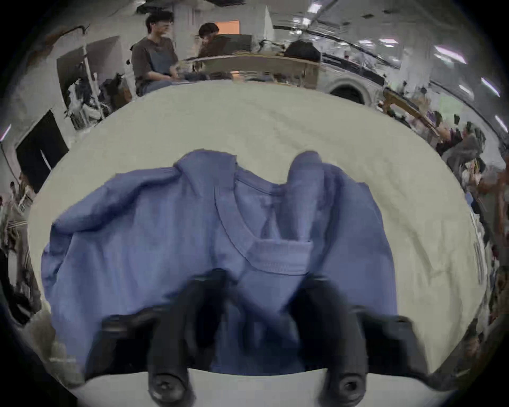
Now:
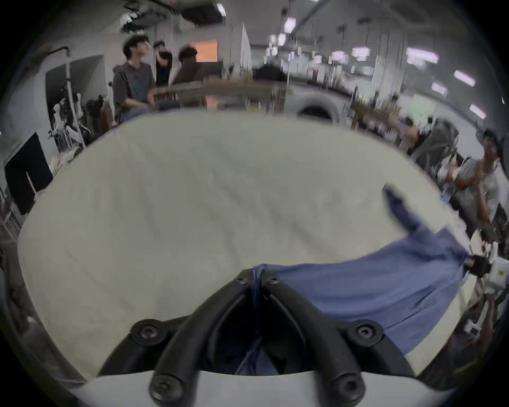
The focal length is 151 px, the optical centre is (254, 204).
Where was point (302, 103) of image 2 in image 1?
[334, 83]
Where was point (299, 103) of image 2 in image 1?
[331, 82]
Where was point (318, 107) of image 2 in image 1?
[350, 88]
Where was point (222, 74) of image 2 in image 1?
[251, 48]
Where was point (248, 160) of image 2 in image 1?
[312, 124]
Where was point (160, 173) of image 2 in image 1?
[208, 128]
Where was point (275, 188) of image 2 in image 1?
[352, 156]
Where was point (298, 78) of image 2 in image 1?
[332, 57]
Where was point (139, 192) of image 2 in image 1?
[181, 147]
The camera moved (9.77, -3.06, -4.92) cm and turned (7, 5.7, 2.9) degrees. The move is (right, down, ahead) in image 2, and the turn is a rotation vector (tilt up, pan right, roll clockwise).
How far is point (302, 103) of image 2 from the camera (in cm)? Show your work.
Match in image 1: (334, 83)
Lens distortion: too large to triangulate
Depth by eye ≈ 102.0 cm
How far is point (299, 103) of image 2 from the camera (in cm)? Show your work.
Match in image 1: (331, 82)
Lens distortion: too large to triangulate
Depth by eye ≈ 102.2 cm
